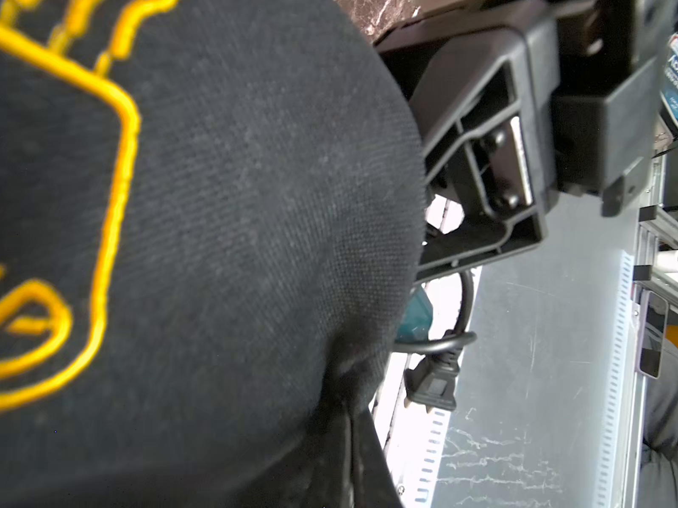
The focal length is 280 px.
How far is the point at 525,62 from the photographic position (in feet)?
0.25

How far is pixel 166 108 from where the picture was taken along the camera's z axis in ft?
0.16

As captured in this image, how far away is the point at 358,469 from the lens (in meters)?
0.07

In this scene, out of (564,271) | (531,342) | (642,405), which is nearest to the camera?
(531,342)

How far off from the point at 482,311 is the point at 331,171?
16.50 inches

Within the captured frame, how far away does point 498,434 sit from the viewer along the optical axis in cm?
40.5

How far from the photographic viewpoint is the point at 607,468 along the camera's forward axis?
47.6cm

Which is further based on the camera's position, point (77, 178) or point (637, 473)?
point (637, 473)

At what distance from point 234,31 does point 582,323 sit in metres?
0.64

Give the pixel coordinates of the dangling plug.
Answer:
(430,386)

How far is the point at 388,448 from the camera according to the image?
0.35 meters

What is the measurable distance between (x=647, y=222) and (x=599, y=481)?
478 millimetres

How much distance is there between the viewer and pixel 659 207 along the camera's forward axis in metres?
0.56

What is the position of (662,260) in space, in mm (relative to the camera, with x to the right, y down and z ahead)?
(697, 12, 584)

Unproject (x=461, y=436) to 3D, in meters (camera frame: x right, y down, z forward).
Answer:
(0.168, 0.234, 0.384)

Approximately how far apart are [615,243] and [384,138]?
712 mm

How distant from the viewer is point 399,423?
0.36 meters

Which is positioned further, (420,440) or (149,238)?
(420,440)
